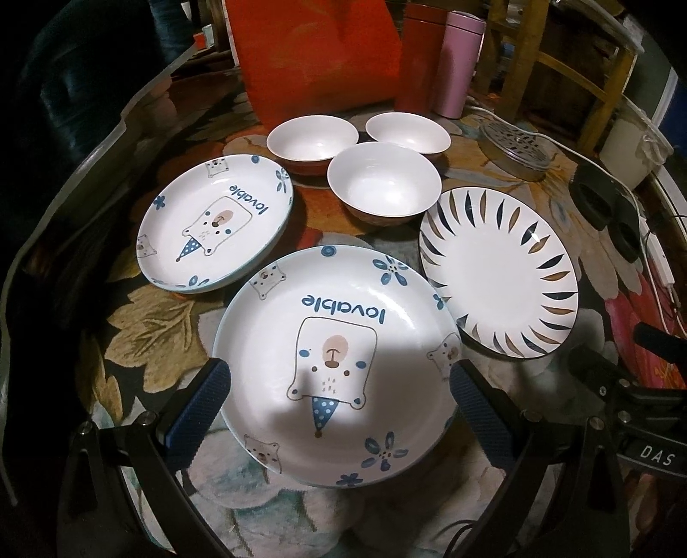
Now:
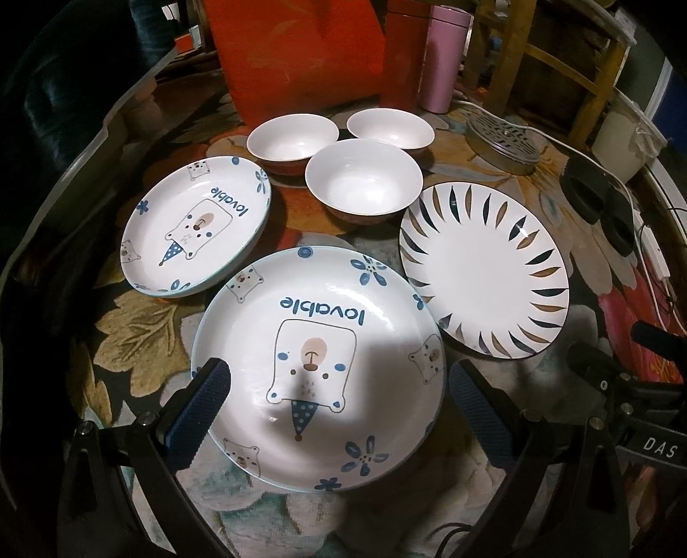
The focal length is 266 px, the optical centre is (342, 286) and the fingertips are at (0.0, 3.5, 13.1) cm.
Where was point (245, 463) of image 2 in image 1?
[265, 460]
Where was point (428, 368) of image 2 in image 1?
[446, 365]
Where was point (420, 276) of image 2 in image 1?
[437, 277]
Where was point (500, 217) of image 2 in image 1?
[513, 222]
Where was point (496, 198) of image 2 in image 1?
[509, 203]
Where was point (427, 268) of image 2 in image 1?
[444, 269]
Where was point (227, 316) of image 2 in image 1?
[249, 312]
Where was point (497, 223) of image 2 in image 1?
[509, 228]
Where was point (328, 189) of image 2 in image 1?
[349, 190]
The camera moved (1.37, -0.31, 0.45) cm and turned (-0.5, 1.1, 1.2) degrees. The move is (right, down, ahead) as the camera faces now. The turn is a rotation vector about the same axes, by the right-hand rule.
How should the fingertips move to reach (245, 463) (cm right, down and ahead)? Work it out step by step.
In image 1: (265, 460)
Lens distortion: too large to triangulate
Depth ≈ 13.9 cm
Right of the camera ≈ -6.5 cm
Down from the camera ≈ 11.8 cm
From the fingertips = (right, down, depth) - fingertips = (-6.5, 11.8, 13.9) - (0.0, 3.5, 13.1) = (-6.5, 8.3, 0.8) cm
Between the fingers? no
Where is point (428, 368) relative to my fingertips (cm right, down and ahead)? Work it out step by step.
In image 1: (446, 365)
Lens distortion: too large to triangulate
Depth ≈ 18.3 cm
Right of the camera ≈ 6.4 cm
Down from the camera ≈ 6.0 cm
From the fingertips = (right, down, depth) - fingertips = (6.4, 6.0, 18.3) - (0.0, 3.5, 13.1) = (6.4, 2.5, 5.2) cm
Between the fingers? no
